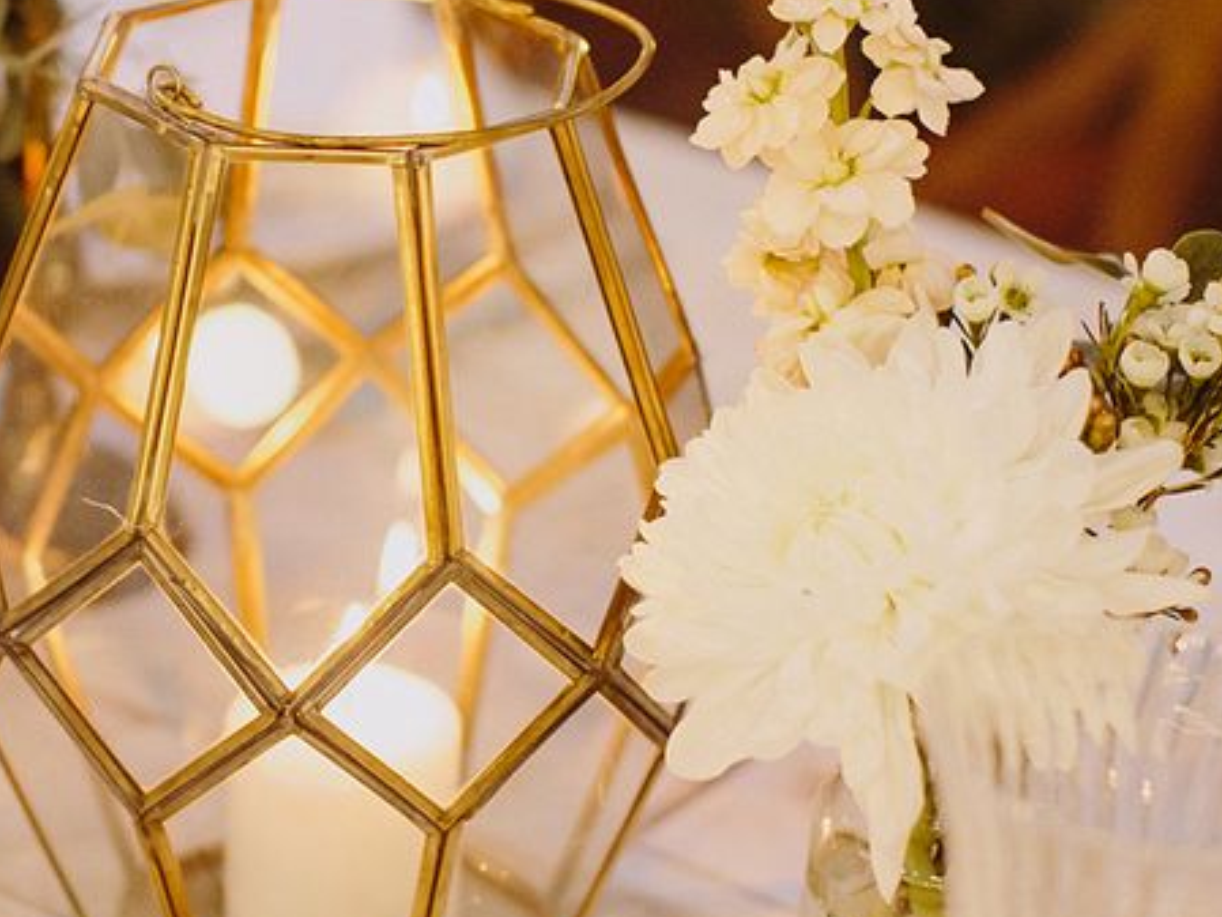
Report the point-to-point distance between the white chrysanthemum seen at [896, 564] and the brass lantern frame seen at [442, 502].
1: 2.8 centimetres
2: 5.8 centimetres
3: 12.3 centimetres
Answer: 3
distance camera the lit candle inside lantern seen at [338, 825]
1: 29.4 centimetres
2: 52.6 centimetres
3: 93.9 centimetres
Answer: 3
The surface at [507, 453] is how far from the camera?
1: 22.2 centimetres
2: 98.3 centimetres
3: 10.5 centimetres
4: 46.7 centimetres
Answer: 2
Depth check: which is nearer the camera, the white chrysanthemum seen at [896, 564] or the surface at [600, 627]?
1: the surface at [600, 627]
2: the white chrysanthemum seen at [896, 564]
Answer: 2
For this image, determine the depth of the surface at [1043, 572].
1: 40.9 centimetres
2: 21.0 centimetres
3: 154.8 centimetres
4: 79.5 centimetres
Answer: 4
